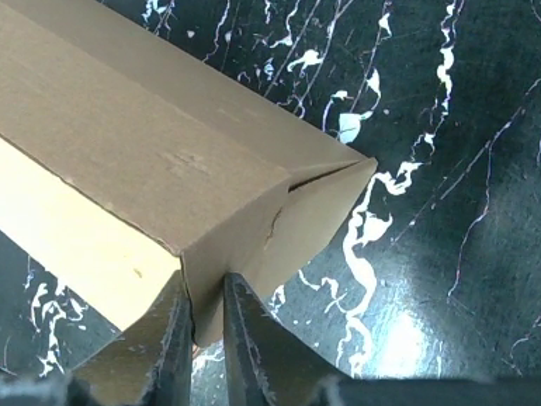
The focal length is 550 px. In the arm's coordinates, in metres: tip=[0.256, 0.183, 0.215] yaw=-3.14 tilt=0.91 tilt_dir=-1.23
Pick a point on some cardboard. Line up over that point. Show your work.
Cardboard: at (128, 163)
Spot straight below the gripper: (207, 282)
Gap right in the picture ≈ -0.025 m
Gap up in the picture ≈ 0.033 m
Picture right, in the arm's axes = (cos(yaw), sin(yaw)) = (cos(-3.14), sin(-3.14)) = (-1.000, -0.002)
Picture up, in the arm's axes = (-sin(yaw), cos(yaw)) = (0.002, -1.000)
Move = gap right × picture right + gap up × picture up = -0.025 × (-1.000, -0.002) + 0.033 × (0.002, -1.000) = (0.025, -0.033) m
Target = tip + move = (0.256, 0.183) + (0.025, -0.033) = (0.281, 0.150) m
Length of the move = √(0.025² + (-0.033)²) = 0.041 m
Lined up already (within 0.02 m)? 0.041 ≥ 0.02, so no
